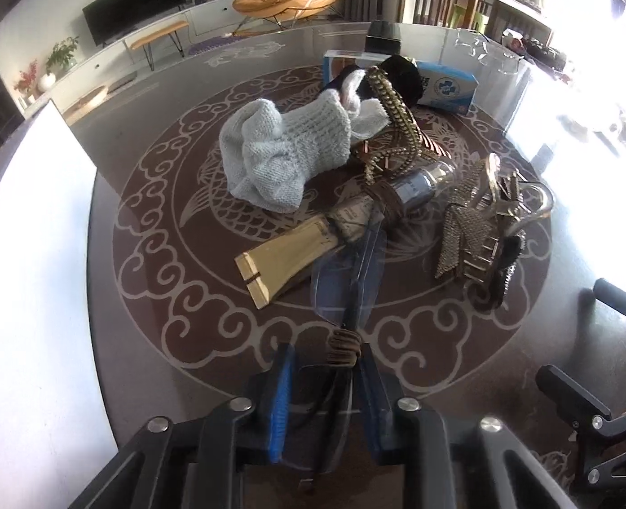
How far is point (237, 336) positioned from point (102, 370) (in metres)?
0.097

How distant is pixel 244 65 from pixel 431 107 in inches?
9.10

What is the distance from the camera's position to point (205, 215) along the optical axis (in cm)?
17.0

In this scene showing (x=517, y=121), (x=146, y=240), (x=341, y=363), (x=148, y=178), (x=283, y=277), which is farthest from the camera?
(x=517, y=121)

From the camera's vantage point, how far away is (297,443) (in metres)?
0.106

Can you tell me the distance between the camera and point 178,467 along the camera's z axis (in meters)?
0.055

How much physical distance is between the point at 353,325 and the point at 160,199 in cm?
16.2

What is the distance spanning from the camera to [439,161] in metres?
0.152

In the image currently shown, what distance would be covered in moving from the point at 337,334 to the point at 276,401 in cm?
4.5

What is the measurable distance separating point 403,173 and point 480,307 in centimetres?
8.8

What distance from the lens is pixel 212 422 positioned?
0.216 ft

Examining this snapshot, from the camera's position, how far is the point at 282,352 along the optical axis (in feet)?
0.362

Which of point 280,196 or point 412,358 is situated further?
point 280,196

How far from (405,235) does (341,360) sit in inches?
3.27

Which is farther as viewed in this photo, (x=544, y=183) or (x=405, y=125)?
(x=544, y=183)

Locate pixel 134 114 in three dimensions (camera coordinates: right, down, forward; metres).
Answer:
(-0.219, -0.179, 0.262)

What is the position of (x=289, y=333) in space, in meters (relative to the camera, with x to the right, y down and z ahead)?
(-0.012, 0.038, 0.132)

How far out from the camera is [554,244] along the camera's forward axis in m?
0.151

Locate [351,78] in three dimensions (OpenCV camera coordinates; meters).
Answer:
(0.022, -0.105, 0.140)

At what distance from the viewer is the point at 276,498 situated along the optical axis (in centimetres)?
9.3

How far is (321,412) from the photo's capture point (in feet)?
0.371

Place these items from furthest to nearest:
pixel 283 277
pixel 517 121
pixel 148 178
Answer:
pixel 517 121 > pixel 148 178 > pixel 283 277

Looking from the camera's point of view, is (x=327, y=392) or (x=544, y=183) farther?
(x=544, y=183)
